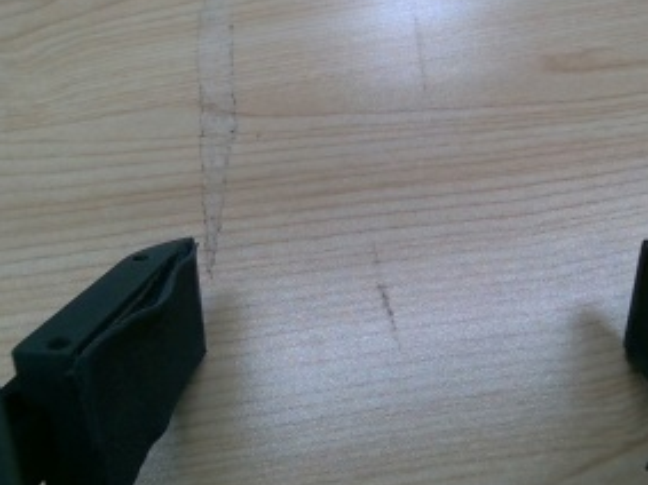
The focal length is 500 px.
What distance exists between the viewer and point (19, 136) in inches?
5.32

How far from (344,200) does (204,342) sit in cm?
4.4

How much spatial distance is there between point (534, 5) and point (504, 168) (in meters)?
0.06

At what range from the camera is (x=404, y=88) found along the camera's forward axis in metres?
0.13

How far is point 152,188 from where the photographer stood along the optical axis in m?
0.12

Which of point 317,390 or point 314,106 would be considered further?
point 314,106

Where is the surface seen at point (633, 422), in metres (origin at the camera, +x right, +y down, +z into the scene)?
(0.059, 0.035, 0.090)

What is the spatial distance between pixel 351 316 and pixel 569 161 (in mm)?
66

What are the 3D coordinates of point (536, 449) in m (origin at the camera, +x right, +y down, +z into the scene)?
(0.040, 0.039, 0.090)

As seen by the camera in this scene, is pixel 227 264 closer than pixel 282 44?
Yes

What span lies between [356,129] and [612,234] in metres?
0.07

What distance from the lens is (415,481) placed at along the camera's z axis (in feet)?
0.30

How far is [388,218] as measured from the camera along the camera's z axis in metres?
0.11

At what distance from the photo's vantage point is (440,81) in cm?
13.0

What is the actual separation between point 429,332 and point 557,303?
0.093ft

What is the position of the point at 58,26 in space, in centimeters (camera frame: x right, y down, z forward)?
(-7.7, -6.3, 15.2)

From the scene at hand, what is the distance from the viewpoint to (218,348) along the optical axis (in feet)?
0.35

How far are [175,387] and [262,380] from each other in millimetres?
22

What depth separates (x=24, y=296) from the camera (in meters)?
0.12

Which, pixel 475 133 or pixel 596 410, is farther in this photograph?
pixel 475 133

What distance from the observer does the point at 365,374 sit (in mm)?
100

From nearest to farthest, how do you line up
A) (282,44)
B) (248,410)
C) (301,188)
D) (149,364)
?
1. (149,364)
2. (248,410)
3. (301,188)
4. (282,44)

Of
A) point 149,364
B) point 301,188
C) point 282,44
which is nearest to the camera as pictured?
point 149,364
